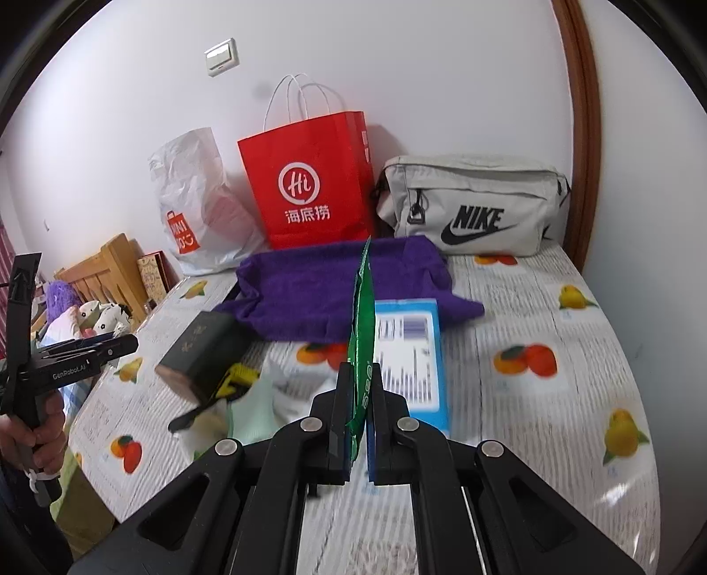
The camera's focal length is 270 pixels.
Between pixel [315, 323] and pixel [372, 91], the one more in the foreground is pixel [315, 323].
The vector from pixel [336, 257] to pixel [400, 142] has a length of 284 mm.
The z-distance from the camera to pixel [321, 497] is 200 mm.
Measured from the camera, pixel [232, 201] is 516 mm away.
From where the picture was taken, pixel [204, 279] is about 563 mm away.
